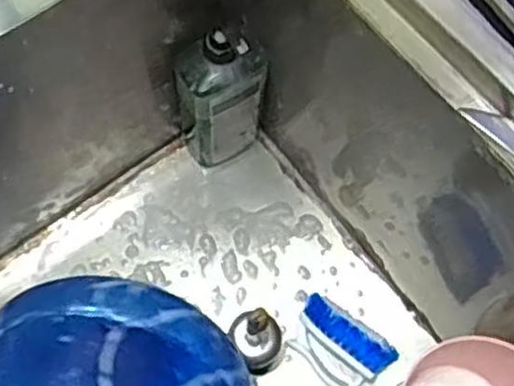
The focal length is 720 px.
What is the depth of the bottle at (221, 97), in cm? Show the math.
Edge pixels: (217, 26), (217, 166)
True span ≈ 15.4 cm
Span in pixels = 166 - 26 = 140 px
Depth = focal length · true span / span in pixels = 720 · 15.4 / 140 = 79.2 cm
